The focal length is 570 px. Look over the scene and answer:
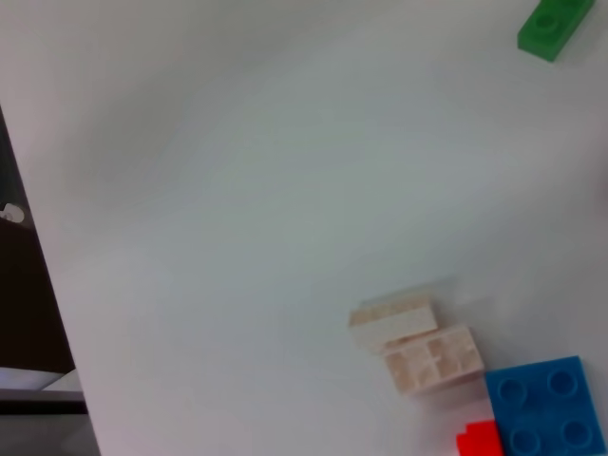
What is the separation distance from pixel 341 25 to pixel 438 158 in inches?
3.28

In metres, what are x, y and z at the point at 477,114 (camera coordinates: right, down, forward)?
(0.068, -0.047, 0.236)

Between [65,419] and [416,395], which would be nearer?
[416,395]

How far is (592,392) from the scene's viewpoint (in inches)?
7.74

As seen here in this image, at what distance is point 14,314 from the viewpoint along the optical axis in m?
0.988

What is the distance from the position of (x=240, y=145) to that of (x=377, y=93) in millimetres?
68

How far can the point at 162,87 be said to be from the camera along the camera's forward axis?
11.65 inches

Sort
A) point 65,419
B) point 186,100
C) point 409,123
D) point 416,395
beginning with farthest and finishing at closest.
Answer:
1. point 65,419
2. point 186,100
3. point 409,123
4. point 416,395

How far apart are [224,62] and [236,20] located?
0.023 m

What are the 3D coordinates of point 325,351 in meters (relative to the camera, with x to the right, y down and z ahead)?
(0.006, 0.049, 0.230)

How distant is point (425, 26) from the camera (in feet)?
0.838

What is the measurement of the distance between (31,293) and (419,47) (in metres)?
1.016

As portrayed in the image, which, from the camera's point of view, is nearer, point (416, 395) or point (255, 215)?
point (416, 395)

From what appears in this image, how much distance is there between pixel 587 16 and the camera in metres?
0.232

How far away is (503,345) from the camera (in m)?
0.209

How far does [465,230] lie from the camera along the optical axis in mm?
225

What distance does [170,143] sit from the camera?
285 mm

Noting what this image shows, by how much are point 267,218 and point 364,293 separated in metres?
0.056

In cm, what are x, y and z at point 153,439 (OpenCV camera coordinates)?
(-6.6, 8.9, 24.5)

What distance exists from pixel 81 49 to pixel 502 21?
0.223 metres

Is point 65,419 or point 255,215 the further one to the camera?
point 65,419

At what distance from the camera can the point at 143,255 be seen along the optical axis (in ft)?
0.892

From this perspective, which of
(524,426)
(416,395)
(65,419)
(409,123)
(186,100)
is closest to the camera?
(524,426)
